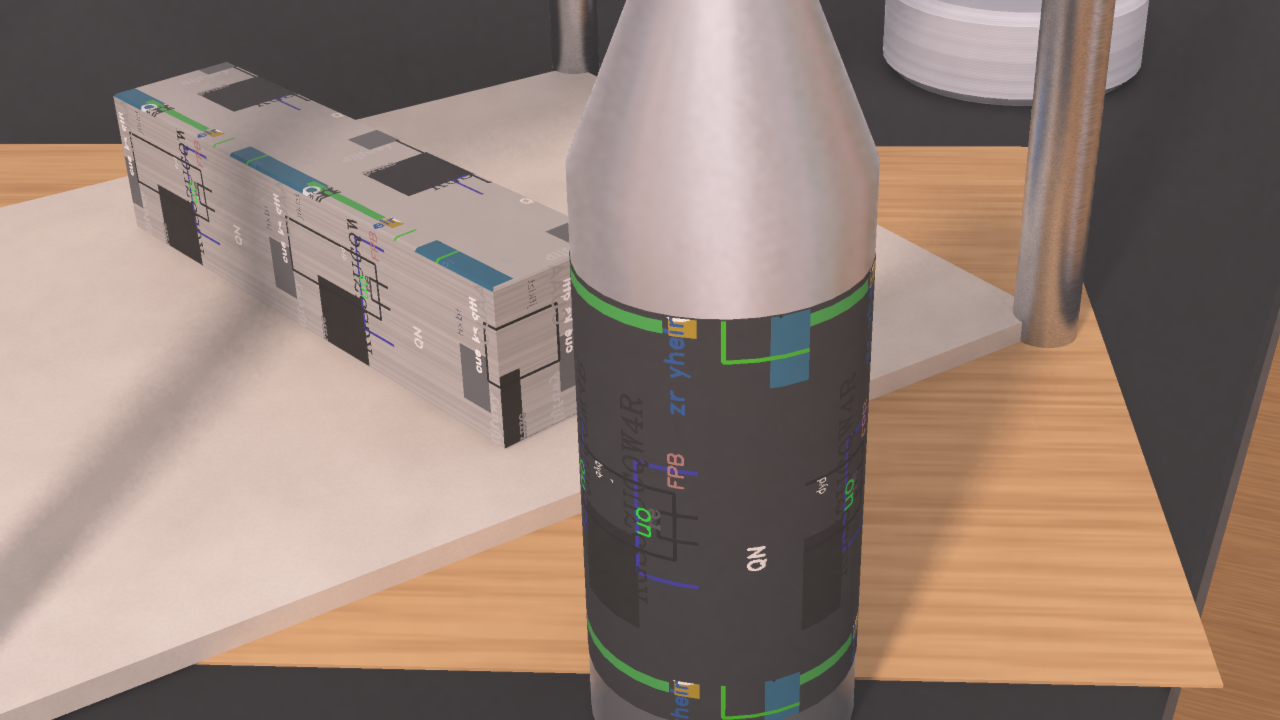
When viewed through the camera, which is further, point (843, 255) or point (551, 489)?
point (551, 489)

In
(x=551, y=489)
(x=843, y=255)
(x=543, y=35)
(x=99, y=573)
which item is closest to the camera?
(x=843, y=255)

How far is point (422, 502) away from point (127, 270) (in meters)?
0.161

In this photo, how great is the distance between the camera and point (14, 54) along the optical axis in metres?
0.703

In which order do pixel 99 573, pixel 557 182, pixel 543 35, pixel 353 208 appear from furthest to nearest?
pixel 543 35
pixel 557 182
pixel 353 208
pixel 99 573

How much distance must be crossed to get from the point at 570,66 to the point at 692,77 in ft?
1.270

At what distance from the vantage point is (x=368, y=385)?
451 mm

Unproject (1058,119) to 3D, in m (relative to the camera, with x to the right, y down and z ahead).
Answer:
(0.106, -0.061, 0.440)

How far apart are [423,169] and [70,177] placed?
0.615 ft

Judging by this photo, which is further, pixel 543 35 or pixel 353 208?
pixel 543 35

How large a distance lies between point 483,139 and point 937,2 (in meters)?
0.172

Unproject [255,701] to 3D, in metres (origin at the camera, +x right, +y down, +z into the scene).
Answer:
(-0.079, 0.070, 0.354)

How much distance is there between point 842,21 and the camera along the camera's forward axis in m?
0.715

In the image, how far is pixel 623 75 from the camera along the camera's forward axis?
0.903 ft

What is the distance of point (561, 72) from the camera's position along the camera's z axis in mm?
650

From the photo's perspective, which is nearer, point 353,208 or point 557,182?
point 353,208

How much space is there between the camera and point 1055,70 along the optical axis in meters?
0.435

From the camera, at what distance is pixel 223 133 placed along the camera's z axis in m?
0.487

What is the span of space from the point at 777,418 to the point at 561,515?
0.126 m

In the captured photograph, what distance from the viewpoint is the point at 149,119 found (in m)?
0.504

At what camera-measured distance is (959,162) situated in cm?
58.3

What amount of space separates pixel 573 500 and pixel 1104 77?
17.2cm

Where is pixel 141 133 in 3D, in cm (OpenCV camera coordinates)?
(-14.7, -6.7, 51.2)
